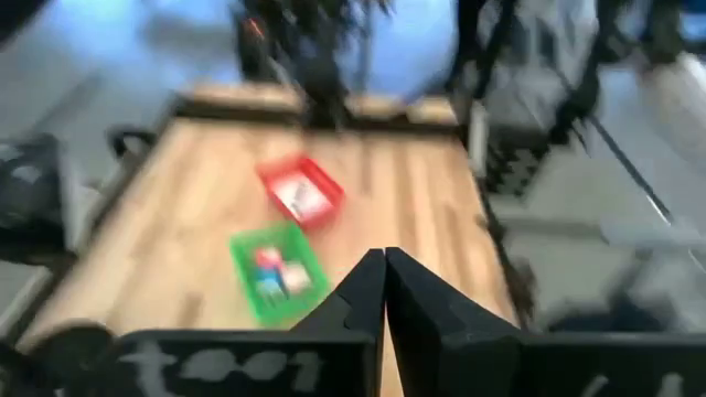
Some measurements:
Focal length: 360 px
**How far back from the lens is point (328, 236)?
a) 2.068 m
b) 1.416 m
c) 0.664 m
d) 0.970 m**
c

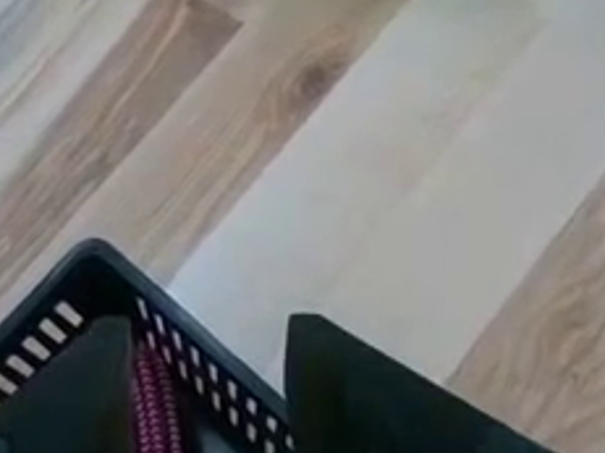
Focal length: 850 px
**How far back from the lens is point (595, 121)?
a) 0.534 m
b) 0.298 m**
b

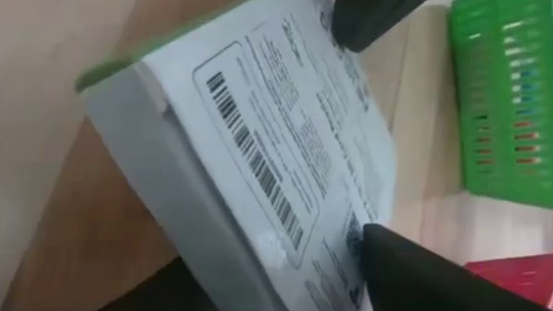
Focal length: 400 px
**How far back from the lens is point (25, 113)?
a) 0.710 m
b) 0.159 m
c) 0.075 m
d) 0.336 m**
c

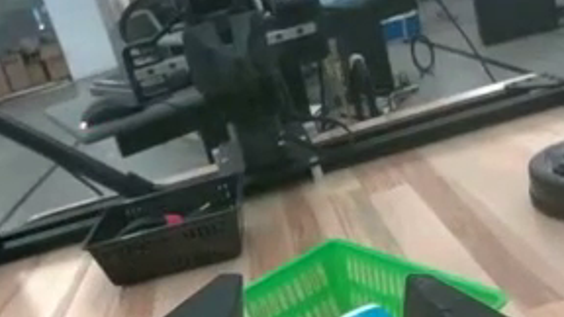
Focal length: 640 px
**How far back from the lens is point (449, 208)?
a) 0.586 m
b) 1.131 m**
a

